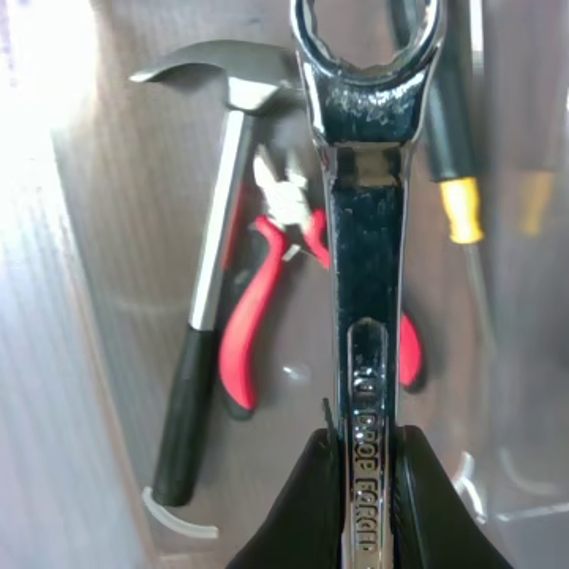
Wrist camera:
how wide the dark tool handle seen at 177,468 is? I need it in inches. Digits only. 0.6
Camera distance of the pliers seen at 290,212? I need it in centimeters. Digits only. 18.9
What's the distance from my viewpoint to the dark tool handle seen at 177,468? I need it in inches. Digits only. 8.7
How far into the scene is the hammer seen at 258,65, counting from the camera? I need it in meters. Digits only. 0.178
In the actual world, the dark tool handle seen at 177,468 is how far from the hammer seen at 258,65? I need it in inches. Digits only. 6.6
